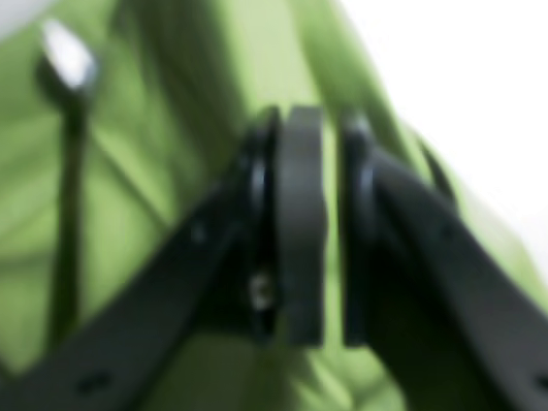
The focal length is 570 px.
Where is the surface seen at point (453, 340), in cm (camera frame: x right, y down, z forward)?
(2.1, 1.6, 6.6)

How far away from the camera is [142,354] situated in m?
0.064

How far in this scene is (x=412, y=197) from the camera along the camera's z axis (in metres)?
0.087

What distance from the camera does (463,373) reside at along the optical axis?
6.4 centimetres

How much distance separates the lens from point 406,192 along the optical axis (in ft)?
0.292

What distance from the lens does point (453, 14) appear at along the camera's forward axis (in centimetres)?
19.0

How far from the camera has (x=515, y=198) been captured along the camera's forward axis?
18.9 centimetres

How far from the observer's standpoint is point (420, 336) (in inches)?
3.03

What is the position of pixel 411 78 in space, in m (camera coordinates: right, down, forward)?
(0.047, -0.043, 0.190)

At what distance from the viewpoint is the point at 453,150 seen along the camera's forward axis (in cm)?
18.9

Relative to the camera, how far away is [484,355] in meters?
0.059

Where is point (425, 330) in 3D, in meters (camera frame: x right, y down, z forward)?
(0.021, 0.017, 0.075)
